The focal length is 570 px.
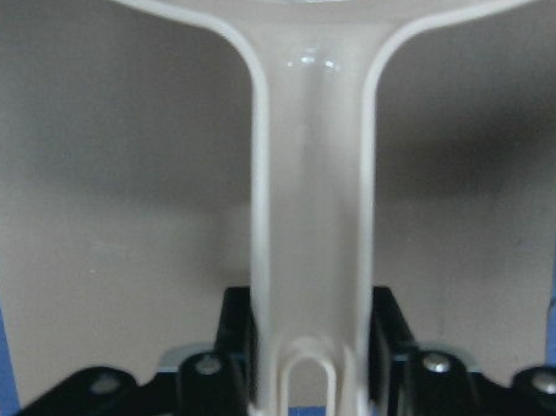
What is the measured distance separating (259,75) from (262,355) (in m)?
0.073

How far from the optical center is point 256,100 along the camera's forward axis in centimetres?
15.0

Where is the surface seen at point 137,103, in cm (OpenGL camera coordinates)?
(-5.4, 4.0, -21.7)

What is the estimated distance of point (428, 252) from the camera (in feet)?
0.752

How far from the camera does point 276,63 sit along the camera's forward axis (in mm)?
152

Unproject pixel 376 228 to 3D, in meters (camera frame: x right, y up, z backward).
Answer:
(0.039, -0.008, -0.227)

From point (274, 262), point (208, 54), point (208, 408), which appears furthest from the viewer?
point (208, 54)

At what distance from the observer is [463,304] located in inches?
9.18

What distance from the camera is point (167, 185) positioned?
22.2 centimetres

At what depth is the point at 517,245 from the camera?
9.01 inches

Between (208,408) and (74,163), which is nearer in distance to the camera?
(208,408)

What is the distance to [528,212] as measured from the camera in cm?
22.7

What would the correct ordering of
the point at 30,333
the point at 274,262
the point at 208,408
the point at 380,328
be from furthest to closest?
1. the point at 30,333
2. the point at 274,262
3. the point at 380,328
4. the point at 208,408

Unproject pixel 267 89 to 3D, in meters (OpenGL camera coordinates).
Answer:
(-0.003, 0.031, -0.149)

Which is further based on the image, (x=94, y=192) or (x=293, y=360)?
(x=94, y=192)

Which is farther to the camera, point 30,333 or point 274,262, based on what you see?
point 30,333

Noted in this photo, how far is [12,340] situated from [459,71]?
0.210 meters

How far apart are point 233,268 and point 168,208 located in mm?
35

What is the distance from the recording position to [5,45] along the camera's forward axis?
212mm

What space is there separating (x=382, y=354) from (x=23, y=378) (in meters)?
0.175

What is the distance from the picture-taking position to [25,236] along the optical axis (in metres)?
0.226

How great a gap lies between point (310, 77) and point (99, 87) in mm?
100

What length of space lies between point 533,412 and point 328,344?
65 mm
